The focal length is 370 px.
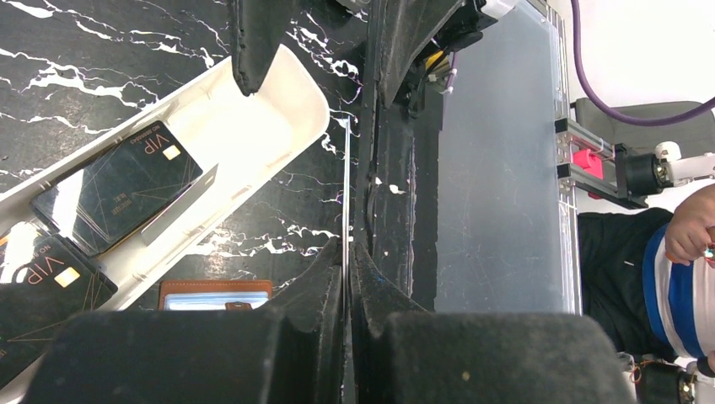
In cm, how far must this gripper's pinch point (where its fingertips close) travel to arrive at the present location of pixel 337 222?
29.7

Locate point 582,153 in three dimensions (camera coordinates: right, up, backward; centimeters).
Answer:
(54.7, 12.3, -85.4)

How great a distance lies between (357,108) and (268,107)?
0.131 metres

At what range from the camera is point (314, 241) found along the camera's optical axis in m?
0.424

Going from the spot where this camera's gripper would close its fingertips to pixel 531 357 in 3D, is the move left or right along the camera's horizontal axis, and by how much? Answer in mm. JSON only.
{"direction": "right", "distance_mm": 18}

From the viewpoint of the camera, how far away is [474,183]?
61.4 cm

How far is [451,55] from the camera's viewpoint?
61.8 cm

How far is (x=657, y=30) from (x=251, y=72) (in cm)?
257.3

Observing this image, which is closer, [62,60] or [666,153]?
[62,60]

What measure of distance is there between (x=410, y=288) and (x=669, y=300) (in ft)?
2.596

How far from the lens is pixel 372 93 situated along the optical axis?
50.8 centimetres

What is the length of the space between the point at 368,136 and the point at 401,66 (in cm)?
35.3

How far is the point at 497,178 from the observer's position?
65.8cm

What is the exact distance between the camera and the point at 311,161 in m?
0.436

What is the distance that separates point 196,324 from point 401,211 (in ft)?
1.596

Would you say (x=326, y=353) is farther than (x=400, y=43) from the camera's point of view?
No

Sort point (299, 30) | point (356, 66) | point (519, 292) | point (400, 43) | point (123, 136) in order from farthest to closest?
1. point (519, 292)
2. point (356, 66)
3. point (299, 30)
4. point (123, 136)
5. point (400, 43)

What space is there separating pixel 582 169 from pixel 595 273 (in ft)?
1.071

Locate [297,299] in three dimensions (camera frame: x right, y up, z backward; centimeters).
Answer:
(-1.2, -2.2, -8.5)

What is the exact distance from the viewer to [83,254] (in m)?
0.248

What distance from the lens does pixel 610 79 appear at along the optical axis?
6.626 feet

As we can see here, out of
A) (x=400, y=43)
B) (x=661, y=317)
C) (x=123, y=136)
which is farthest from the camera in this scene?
(x=661, y=317)

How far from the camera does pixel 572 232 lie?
801 millimetres

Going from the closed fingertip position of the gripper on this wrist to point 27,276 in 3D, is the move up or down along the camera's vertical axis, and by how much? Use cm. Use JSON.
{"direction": "down", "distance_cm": 2.6}

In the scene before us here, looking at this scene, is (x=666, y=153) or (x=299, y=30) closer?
(x=299, y=30)

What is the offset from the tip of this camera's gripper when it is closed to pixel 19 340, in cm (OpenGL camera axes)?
(-19.6, -6.3, -6.7)

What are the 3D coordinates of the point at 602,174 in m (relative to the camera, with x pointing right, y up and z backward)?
(0.630, 0.078, -0.904)
